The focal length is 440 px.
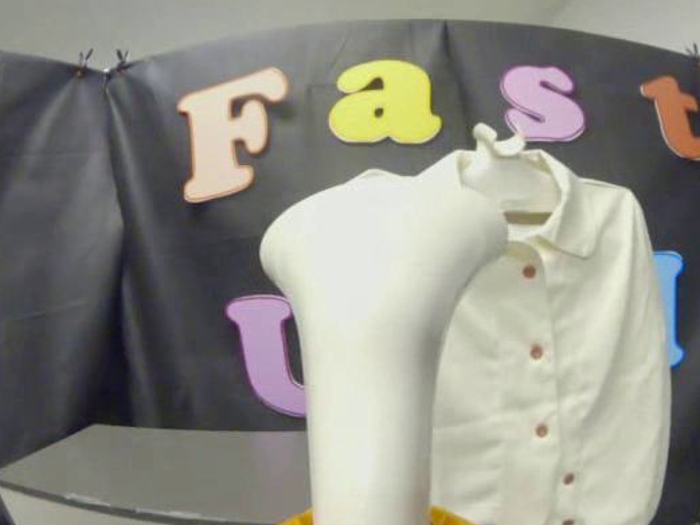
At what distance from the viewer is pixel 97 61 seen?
94.7cm

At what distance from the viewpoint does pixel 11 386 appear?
2.028ft

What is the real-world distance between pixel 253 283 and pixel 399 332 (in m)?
0.836

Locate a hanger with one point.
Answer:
(501, 155)

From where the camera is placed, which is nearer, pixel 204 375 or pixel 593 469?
pixel 593 469

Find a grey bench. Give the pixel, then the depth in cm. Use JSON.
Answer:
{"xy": [153, 477], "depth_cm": 48.8}

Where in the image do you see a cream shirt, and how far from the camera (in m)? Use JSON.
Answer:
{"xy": [569, 363], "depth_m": 0.435}

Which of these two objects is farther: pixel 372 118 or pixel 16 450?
pixel 372 118

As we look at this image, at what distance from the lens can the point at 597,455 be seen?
0.414 m

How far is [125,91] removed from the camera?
98.0 centimetres

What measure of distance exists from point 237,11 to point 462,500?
1351 mm

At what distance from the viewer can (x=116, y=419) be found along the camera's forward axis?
0.816m

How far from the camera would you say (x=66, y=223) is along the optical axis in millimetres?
810

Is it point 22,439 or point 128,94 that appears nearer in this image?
point 22,439

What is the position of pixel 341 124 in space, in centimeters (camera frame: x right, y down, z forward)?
(-2.1, -34.7, 91.5)

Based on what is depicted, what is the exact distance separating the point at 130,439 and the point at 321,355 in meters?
0.718

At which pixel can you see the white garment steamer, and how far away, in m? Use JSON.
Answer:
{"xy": [368, 391], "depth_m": 0.109}

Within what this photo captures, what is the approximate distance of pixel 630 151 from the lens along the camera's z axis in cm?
84.0

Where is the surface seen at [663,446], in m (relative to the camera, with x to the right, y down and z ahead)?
(0.403, 0.255, 0.411)

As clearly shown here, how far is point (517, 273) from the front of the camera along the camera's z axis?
459 mm

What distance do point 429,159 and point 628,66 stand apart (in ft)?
2.096
